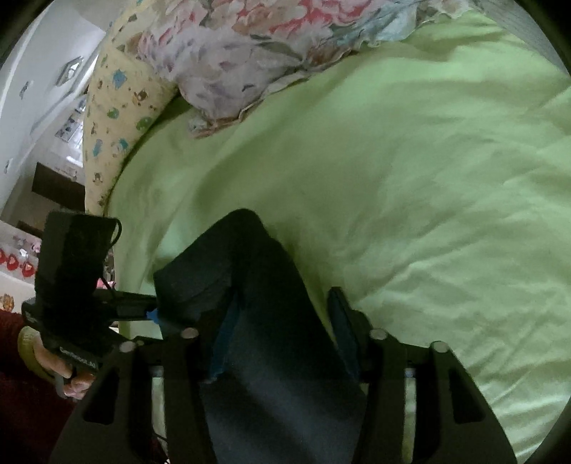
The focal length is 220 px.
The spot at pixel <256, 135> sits 0.18 meters from the camera.
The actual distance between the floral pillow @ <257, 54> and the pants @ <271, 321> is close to 0.23 meters.
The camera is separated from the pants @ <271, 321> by 0.12 meters.
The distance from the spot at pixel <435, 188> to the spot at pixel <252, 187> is 0.13 meters.
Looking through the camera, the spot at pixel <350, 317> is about 0.09 meters away.
